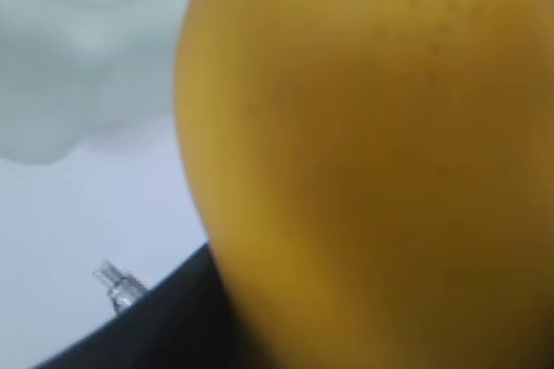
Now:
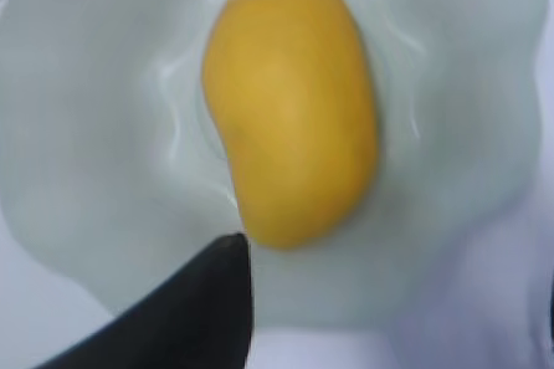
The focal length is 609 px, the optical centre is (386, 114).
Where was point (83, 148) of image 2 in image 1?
out of view
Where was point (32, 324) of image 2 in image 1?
out of view
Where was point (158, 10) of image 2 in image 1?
out of view
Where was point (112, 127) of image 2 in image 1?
out of view
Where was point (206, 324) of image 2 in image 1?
on the gripper
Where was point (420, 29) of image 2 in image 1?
out of view
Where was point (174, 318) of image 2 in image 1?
on the gripper
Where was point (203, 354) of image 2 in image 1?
on the gripper
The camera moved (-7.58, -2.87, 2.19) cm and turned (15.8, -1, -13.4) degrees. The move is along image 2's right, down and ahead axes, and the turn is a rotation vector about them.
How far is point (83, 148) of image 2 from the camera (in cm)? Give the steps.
In image 1: out of view, so can't triangulate
Depth ~ 24.0 cm
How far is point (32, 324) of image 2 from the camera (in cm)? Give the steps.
In image 1: out of view, so can't triangulate
Depth ~ 25.8 cm
